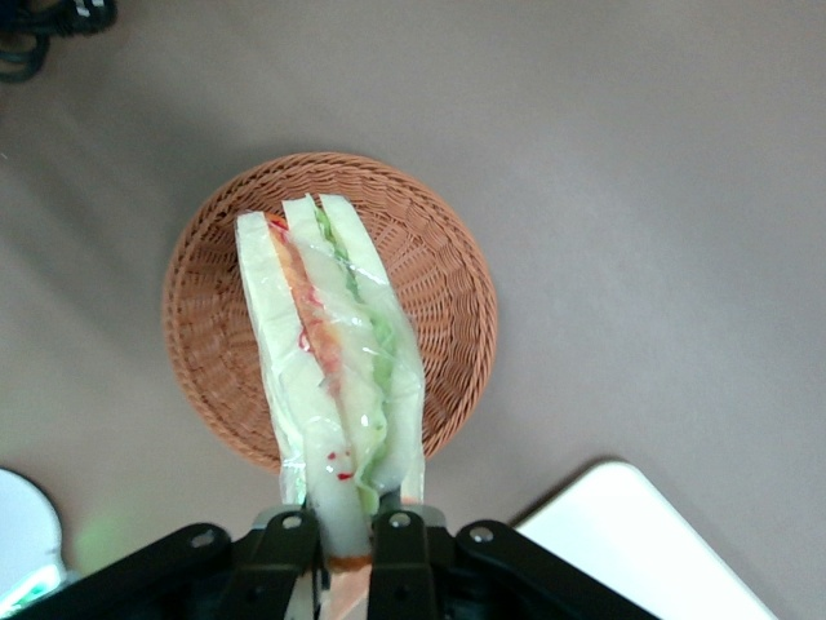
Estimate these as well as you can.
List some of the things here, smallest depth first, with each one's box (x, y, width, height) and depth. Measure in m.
- brown wicker basket: [163, 152, 334, 319], 0.462 m
- white rectangular board: [516, 461, 260, 159], 0.508 m

